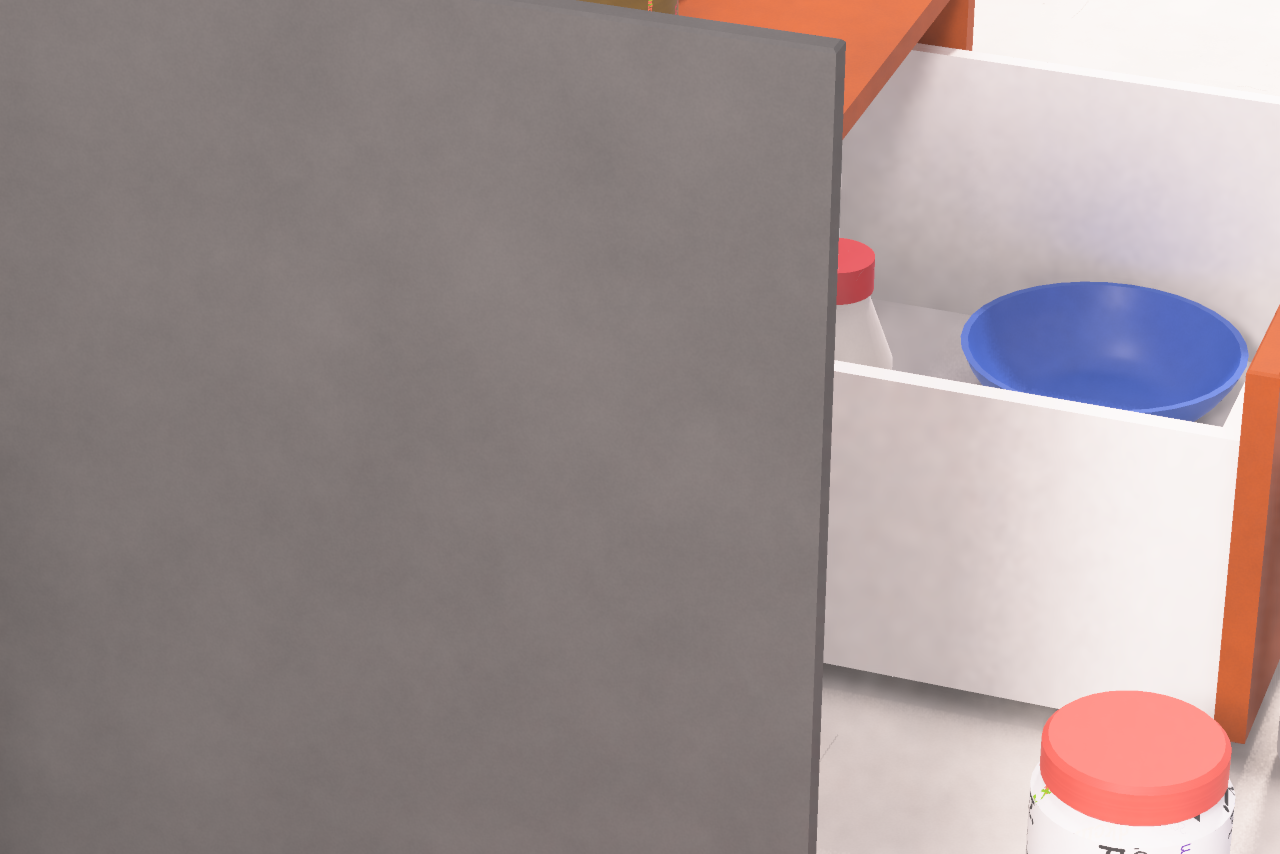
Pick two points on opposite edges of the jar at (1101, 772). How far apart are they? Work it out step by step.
True size ~ 6.3 cm
Edges: (1033, 772), (1229, 772)
Size in the image = 1229 - 1033 = 196 px
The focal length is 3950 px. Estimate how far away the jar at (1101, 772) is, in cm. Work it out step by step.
Distance = focal length * true size / size in the image = 3950 * 6.3 / 196 = 127.0 cm
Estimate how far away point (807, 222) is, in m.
0.962
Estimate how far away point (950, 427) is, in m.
1.410
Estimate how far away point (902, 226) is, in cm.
171.2
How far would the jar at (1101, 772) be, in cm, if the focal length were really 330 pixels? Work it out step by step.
Distance = focal length * true size / size in the image = 330 * 6.3 / 196 = 10.6 cm
